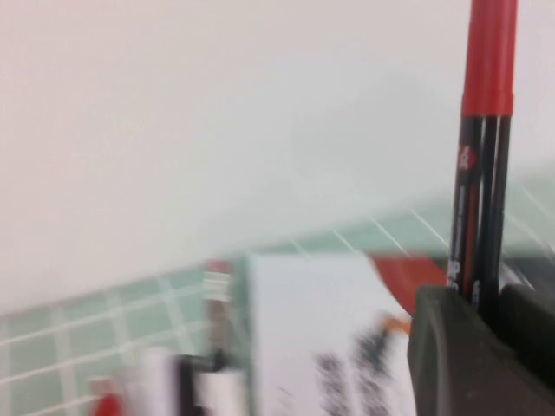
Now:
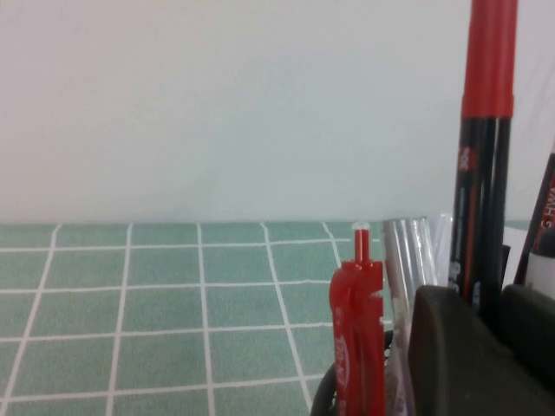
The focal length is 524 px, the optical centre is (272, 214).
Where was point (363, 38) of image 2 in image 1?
[161, 143]
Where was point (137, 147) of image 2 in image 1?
out of view
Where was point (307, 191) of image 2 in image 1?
[151, 257]
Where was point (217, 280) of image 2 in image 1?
[80, 356]
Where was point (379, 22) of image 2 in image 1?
[170, 130]
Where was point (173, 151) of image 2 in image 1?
[24, 255]
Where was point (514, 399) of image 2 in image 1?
on the gripper
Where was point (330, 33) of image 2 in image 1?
[132, 145]
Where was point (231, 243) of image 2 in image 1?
[93, 316]
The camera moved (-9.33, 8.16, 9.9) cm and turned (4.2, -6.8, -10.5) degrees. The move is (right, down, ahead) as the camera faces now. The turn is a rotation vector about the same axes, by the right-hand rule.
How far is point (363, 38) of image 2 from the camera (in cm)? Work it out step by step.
Same point in image 1: (161, 143)
Lens distortion: small
With the camera's turn undone = (161, 143) rotated by (-4.2, 6.8, 10.5) degrees = (236, 170)
Disparity in y = 170 − 38 = 132 px
Pixels from centre = 170 − 214 = -44 px
Depth = (focal length × move down − pixels from centre × move ahead) / disparity = (524 × 8.16 − (-44) × 9.9) / 132 = (4275.84 − (-435.6)) / 132 = 4711.44 / 132 = 35.7 cm
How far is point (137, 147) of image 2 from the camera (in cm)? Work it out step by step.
Same point in image 1: out of view, so can't triangulate
Depth by eye ≈ 37.5 cm
